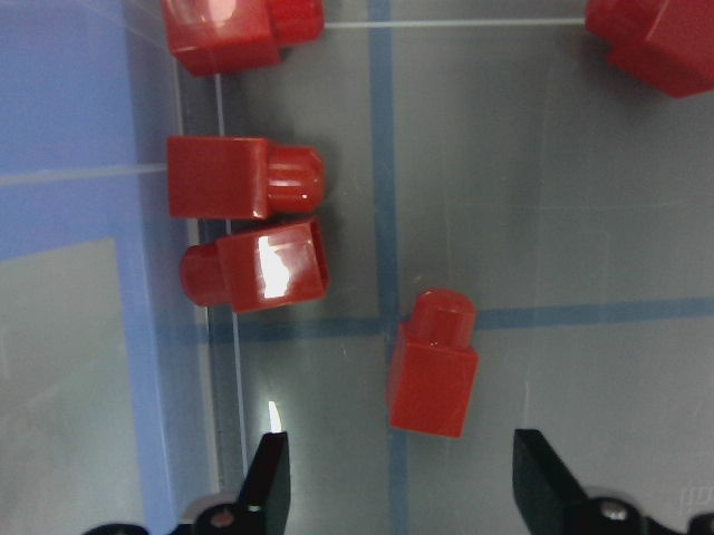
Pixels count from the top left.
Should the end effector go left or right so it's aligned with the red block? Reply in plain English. In this image, the red block sits on the gripper's right.
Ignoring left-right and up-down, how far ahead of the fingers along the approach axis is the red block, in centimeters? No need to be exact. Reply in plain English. The remaining forward travel before the fingers are even with the red block is 5 cm.
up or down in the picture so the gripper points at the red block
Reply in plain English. Judging by the wrist camera, the tool tip reaches alignment with the red block by moving up.
